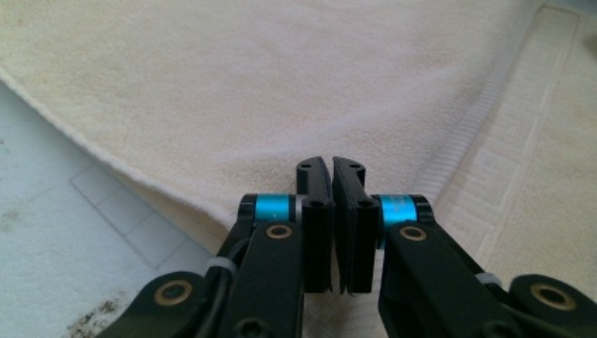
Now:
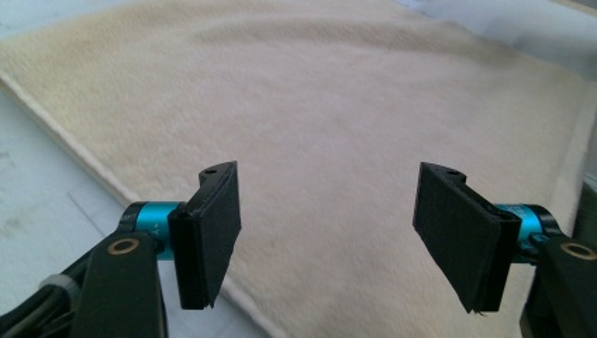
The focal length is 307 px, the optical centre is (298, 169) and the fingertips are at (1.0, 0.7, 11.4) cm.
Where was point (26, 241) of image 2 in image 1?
[26, 235]
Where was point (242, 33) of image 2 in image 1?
out of view
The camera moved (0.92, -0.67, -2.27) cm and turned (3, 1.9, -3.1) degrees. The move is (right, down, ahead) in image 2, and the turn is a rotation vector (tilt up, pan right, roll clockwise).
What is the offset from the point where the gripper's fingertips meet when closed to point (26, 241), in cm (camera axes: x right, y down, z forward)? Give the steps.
Match in image 1: (26, 235)
Lens distortion: small
Corrected for the turn = (26, 235) rotated by (-3, -1.9, 3.1) degrees = (0, 239)
Shift in x = 0 - 26 = -26 px
Pixels from centre = 0 - 298 = -298 px
Depth = (focal length · move right - pixels from centre · move ahead) / shift = (307 · 0.92 - (-298) · (-2.27)) / (-26) = (282.44 - 676.46) / (-26) = -394.02 / (-26) = 15.2 cm
Right of the camera ≈ -13.7 cm
Down from the camera ≈ 3.6 cm
Offset = (right, down, depth) - fingertips = (-13.7, 3.6, 15.2) - (1.0, 0.7, 11.4) = (-14.7, 2.9, 3.8) cm
Between the fingers? no
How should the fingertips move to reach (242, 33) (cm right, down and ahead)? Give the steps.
Match in image 1: out of view, so can't triangulate
Depth ≈ 29.6 cm
Right of the camera = (x - centre x) · depth / focal length = (242 - 298) · 29.6 / 307 = -5.4 cm
Down from the camera = (y - centre y) · depth / focal length = (33 - 169) · 29.6 / 307 = -13.1 cm
Offset = (right, down, depth) - fingertips = (-5.4, -13.1, 29.6) - (1.0, 0.7, 11.4) = (-6.4, -13.8, 18.2) cm
Between the fingers? no
